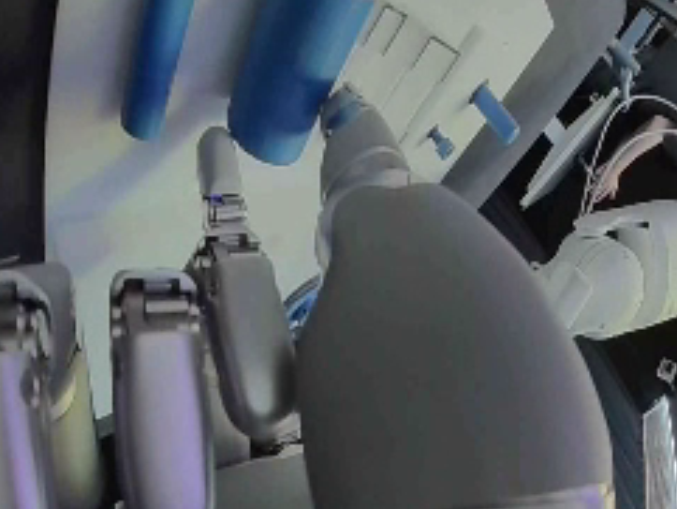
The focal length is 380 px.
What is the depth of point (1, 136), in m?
0.094
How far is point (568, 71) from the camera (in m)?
0.473
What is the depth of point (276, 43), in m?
0.112
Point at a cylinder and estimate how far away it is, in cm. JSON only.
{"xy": [316, 7], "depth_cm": 10.4}
